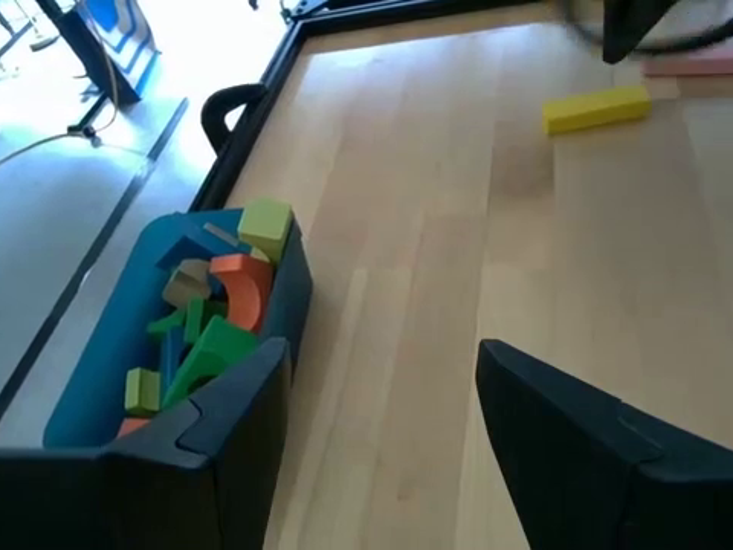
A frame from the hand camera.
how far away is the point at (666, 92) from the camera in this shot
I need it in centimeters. ~42.1 centimeters
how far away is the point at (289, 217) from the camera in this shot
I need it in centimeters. ~31.9 centimeters
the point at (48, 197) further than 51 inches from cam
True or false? true
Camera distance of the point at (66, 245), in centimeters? ~198.3 centimeters
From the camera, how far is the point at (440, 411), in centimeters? ~30.1 centimeters
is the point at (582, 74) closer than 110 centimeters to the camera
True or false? true
